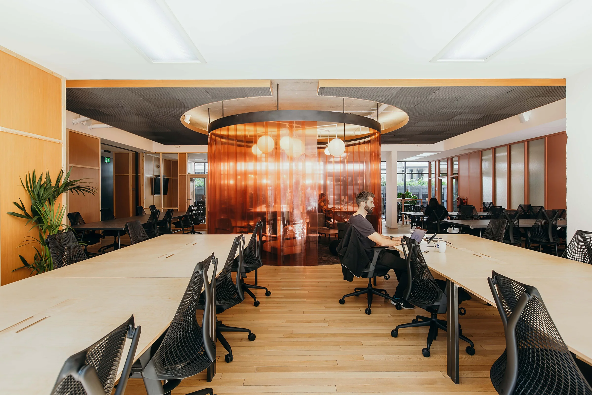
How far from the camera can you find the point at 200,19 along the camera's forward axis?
9.89 feet

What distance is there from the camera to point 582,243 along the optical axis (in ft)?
9.44

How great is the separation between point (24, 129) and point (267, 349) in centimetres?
417

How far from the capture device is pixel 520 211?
8.33 m

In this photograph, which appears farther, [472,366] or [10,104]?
[10,104]

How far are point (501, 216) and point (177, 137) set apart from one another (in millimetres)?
9384

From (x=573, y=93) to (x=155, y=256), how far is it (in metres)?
6.39

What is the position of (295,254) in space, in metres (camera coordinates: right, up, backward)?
(0.00, -1.12, -5.82)

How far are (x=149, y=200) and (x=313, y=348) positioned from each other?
11.0 m

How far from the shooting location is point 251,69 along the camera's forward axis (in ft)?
14.1

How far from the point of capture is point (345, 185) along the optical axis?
6625mm

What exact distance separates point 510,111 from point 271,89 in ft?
19.0

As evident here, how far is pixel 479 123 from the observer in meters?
8.35

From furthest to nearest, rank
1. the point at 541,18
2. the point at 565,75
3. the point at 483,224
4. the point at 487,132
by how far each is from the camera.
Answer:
1. the point at 487,132
2. the point at 483,224
3. the point at 565,75
4. the point at 541,18

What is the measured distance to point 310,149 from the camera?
5793mm

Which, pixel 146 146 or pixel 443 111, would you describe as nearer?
pixel 443 111

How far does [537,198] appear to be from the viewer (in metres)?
9.05

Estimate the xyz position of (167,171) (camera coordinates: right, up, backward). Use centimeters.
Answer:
(-610, 125, -1401)

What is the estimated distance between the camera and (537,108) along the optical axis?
7.13m

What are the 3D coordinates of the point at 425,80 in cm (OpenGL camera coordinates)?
(209, 189, -476)

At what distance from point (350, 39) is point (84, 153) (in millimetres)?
7823

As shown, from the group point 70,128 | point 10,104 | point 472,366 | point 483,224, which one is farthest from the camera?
point 70,128
